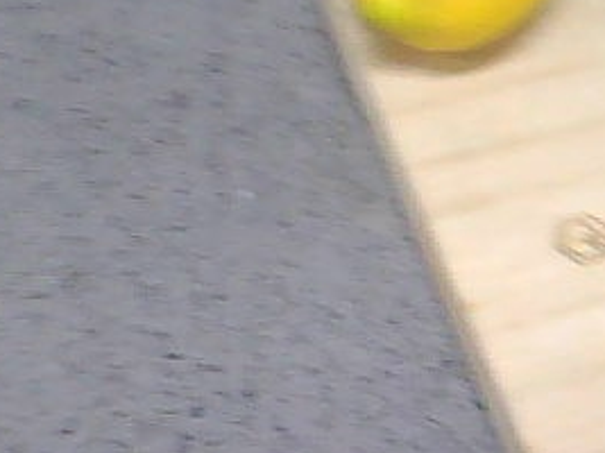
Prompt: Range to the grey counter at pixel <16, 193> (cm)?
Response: about 33.9 centimetres

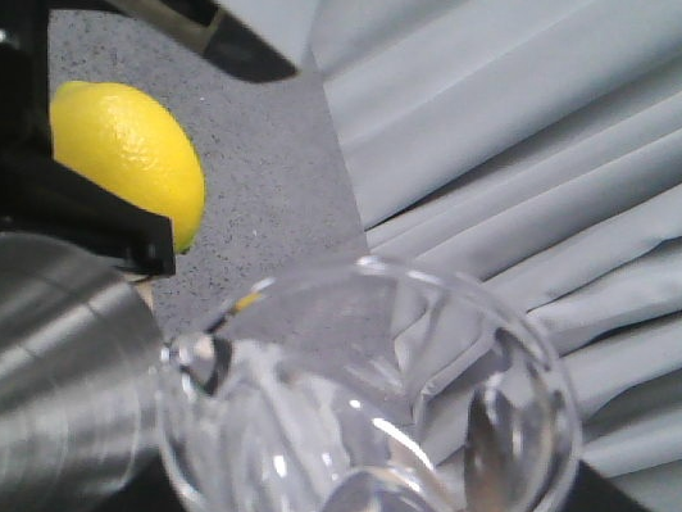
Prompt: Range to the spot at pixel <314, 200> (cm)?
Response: about 58.5 centimetres

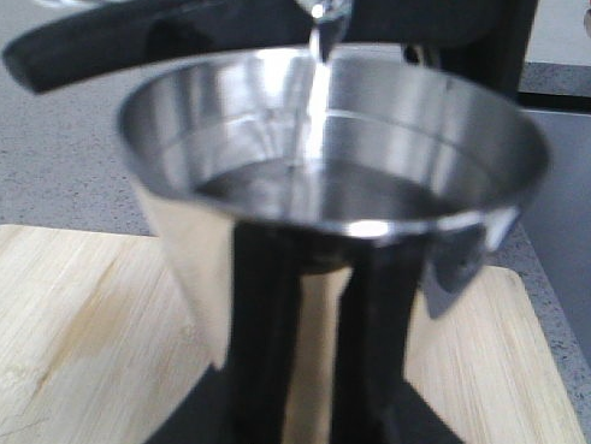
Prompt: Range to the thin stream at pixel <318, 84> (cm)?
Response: about 9.4 centimetres

